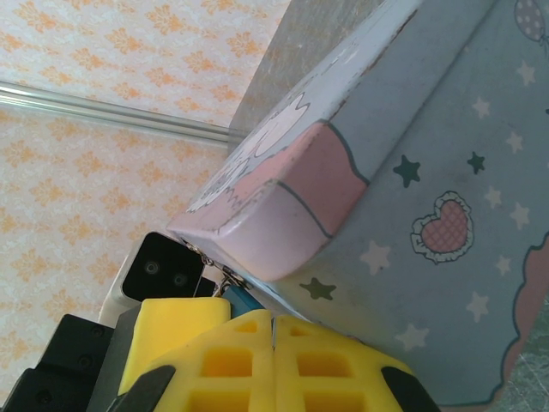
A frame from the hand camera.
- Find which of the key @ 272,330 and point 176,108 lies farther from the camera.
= point 176,108
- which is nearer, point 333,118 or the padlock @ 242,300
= point 333,118
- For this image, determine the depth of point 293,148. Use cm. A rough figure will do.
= 7
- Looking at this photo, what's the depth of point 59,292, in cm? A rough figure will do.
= 62
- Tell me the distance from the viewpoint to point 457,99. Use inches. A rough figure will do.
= 3
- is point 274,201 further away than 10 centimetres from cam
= Nope.
